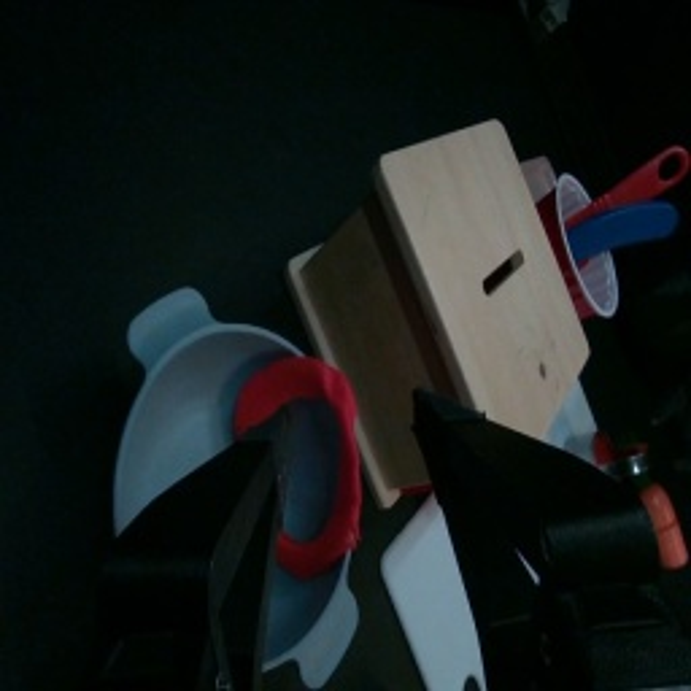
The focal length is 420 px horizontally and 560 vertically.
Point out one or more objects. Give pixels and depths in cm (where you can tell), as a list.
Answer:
- bowl (184, 406): 20.5 cm
- dough ring (303, 465)

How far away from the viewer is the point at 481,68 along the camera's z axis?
50.9cm

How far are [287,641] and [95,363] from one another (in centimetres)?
13.4

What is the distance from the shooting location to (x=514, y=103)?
0.537 m

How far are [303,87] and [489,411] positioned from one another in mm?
246

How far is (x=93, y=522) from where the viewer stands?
0.190m

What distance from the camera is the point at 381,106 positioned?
38.0cm

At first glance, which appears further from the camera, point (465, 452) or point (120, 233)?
point (120, 233)

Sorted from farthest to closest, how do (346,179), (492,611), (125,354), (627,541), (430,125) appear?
1. (430,125)
2. (346,179)
3. (125,354)
4. (492,611)
5. (627,541)

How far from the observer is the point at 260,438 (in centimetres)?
11.4

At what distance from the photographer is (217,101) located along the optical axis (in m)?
0.281

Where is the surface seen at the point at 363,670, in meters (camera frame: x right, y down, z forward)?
(0.010, 0.142, 0.246)

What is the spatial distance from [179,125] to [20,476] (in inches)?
6.71

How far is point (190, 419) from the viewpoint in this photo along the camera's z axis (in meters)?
0.210

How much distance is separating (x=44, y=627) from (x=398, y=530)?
19.2 cm

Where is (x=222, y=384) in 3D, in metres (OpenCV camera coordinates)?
(-0.062, 0.014, 0.212)

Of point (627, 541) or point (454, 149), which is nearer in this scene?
point (627, 541)

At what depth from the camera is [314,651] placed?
226 mm
